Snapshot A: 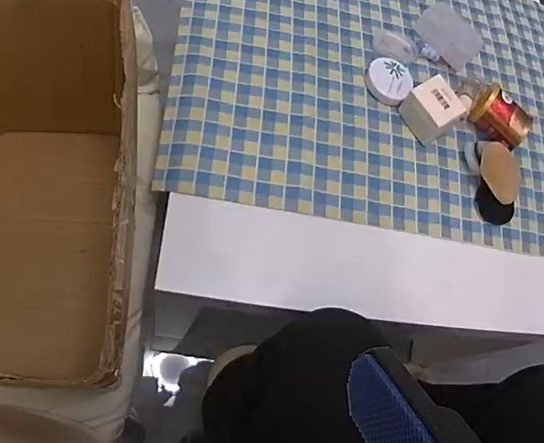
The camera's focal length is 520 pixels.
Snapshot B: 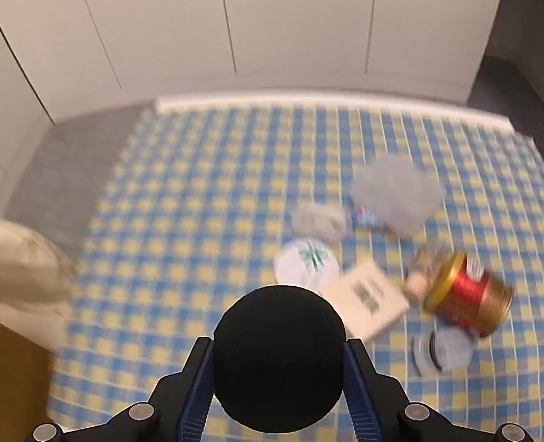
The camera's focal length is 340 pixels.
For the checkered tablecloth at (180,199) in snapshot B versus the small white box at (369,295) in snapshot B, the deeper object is the checkered tablecloth.
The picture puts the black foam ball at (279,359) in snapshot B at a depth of 4.1 inches.
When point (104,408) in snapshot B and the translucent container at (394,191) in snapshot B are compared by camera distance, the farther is the translucent container at (394,191) in snapshot B.
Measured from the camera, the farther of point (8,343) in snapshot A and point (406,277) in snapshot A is point (406,277) in snapshot A.
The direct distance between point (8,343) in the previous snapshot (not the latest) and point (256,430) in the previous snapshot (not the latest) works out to 9.6 inches.
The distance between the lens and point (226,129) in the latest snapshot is 16.4 inches.
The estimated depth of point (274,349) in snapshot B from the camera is 4.2 inches.
